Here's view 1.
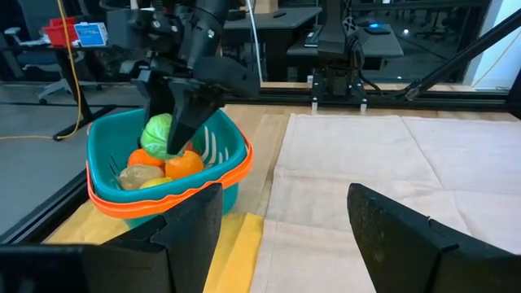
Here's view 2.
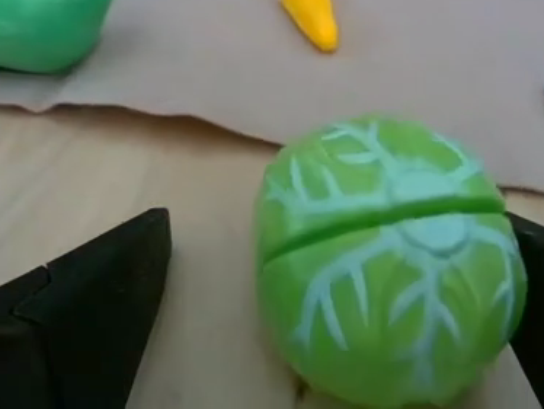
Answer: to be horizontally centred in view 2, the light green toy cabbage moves left.
